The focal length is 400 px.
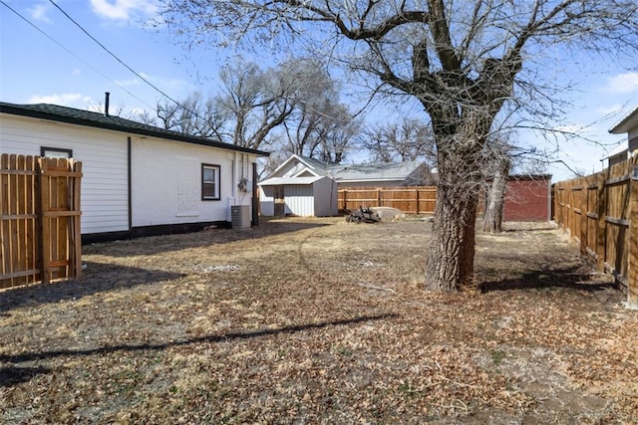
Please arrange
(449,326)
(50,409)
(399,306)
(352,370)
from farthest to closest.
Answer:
(399,306), (449,326), (352,370), (50,409)

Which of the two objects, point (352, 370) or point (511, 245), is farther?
point (511, 245)

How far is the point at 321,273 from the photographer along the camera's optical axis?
6418 millimetres

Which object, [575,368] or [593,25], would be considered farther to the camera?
[593,25]

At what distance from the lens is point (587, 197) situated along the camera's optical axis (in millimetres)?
7449

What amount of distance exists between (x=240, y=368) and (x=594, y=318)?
3748mm

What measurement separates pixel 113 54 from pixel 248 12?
29.0 ft

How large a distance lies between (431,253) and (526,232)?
9.84 m

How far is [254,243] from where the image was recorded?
10055 mm

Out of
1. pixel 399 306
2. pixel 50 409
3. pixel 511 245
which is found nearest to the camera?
pixel 50 409

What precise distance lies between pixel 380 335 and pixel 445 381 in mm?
926

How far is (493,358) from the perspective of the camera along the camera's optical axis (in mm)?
3209

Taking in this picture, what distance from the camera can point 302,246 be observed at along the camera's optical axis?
31.7 feet

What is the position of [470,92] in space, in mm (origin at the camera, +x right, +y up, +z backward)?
(1814, 1449, -4812)

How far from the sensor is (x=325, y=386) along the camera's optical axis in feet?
8.93

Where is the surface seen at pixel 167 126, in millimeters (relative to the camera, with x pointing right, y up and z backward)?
(-13407, 7610, -35562)

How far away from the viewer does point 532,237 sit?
11.8 m

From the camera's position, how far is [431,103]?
186 inches

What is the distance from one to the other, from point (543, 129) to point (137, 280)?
564cm

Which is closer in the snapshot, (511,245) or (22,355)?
(22,355)

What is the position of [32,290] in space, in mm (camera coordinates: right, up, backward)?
(-3678, -998, -5141)

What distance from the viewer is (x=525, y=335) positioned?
12.2 ft

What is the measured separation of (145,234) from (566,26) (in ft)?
34.3
